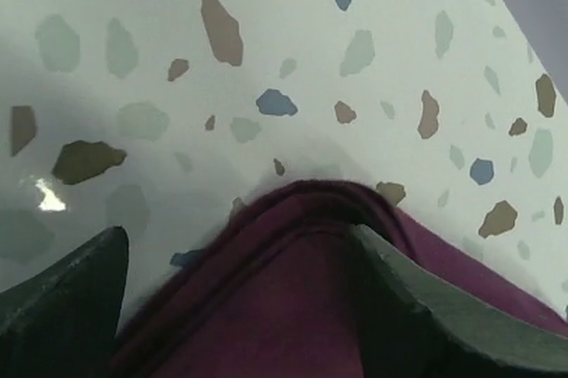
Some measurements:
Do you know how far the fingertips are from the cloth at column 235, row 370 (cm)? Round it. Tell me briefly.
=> Measured from the fingertips, the cloth at column 235, row 370 is 5 cm away.
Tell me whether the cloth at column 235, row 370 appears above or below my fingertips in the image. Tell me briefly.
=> The cloth at column 235, row 370 appears below the fingertips in the image.
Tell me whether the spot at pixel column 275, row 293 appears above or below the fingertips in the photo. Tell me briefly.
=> The spot at pixel column 275, row 293 appears below the fingertips in the photo.
